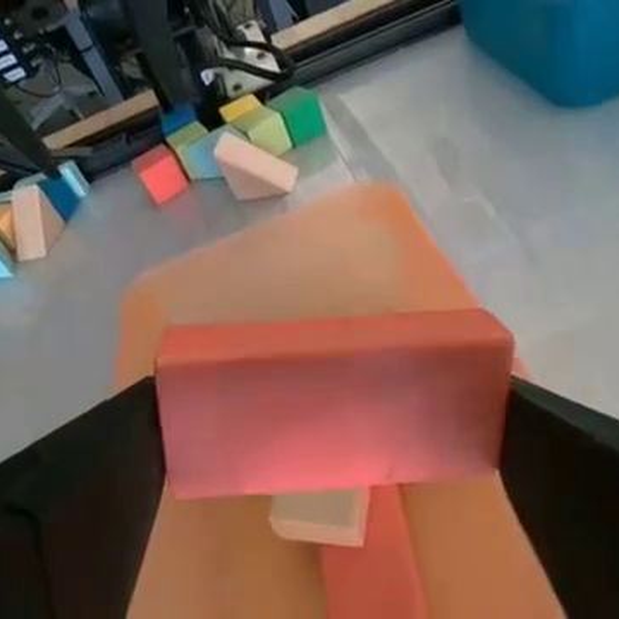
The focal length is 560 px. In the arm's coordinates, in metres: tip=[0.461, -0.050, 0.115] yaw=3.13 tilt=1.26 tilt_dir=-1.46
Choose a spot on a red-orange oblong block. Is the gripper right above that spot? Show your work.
Red-orange oblong block: at (322, 399)
Spot straight below the gripper: (326, 407)
Offset right in the picture ~ 0.002 m
Offset up in the picture ~ -0.009 m
Picture right, in the arm's axes = (cos(yaw), sin(yaw)) = (cos(3.13), sin(3.13)) = (-1.000, 0.012)
Picture up, in the arm's axes = (-sin(yaw), cos(yaw)) = (-0.012, -1.000)
Move = offset right * picture right + offset up * picture up = 0.002 * (-1.000, 0.012) + (-0.009) * (-0.012, -1.000) = (-0.002, 0.009) m
Goal = tip + move = (0.461, -0.050) + (-0.002, 0.009) = (0.459, -0.041) m
Length of the move = sqrt((-0.002)**2 + 0.009**2) = 0.009 m
Lined up (within 0.02 m)? 0.009 < 0.02, so yes
